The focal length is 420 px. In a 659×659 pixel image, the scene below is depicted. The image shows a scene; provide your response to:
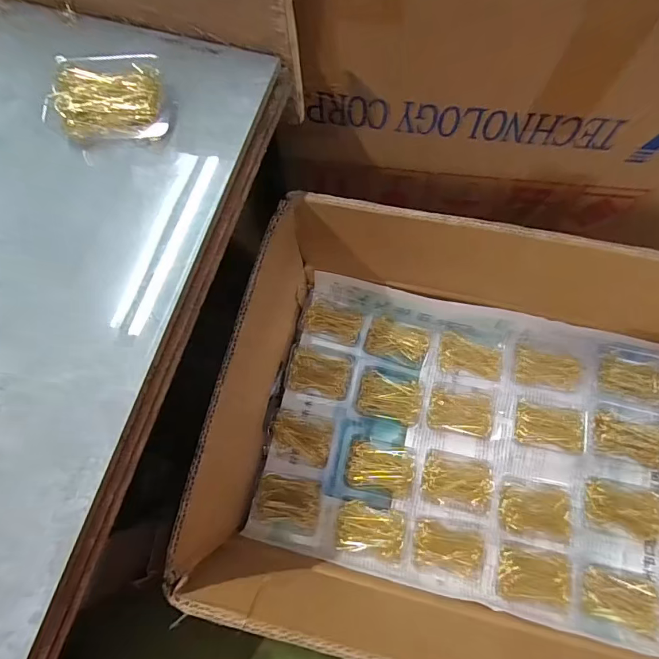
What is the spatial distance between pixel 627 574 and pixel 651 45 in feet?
1.606

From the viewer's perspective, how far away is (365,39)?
329 millimetres

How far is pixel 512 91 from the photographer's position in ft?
1.142

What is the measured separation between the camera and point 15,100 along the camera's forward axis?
0.321 m

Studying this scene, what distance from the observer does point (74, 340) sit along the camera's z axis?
261mm

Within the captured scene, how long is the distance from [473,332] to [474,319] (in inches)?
0.67

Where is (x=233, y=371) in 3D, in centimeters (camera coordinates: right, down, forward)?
(-7.6, 3.4, 33.6)

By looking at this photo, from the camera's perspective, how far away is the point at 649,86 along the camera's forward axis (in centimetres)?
32.6

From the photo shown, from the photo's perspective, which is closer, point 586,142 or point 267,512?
point 586,142

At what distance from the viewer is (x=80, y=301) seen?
27.2 cm

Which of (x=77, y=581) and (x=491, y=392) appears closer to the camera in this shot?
(x=77, y=581)

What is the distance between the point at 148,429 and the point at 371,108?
328 mm

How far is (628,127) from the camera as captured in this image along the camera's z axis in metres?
0.364

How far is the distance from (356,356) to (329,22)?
1.063ft

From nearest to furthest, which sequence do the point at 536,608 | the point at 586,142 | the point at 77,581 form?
the point at 77,581
the point at 586,142
the point at 536,608

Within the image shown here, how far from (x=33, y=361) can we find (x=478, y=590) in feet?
1.553

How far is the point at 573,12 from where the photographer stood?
11.09 inches

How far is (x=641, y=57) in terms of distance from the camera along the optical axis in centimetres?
30.6

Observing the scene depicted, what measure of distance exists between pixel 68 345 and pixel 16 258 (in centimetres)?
7.6

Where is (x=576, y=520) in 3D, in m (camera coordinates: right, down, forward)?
(0.273, 0.212, 0.468)

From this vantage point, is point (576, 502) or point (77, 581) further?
point (576, 502)

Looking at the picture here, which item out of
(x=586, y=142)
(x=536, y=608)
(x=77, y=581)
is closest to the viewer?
(x=77, y=581)

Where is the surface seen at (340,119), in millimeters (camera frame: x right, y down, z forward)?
(11, -201, 404)
